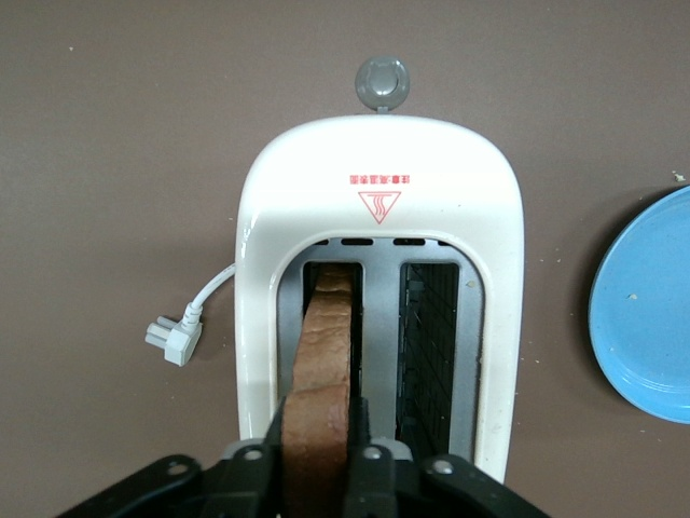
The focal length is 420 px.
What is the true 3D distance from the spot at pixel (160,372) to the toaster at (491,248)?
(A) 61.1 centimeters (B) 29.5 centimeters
B
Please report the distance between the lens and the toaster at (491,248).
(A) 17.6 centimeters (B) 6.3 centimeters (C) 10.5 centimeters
A
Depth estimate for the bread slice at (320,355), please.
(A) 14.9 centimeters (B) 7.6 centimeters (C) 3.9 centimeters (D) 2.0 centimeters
A
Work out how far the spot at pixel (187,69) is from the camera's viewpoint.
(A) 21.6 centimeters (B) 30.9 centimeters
B
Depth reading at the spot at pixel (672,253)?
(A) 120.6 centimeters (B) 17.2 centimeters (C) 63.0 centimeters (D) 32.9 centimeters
D
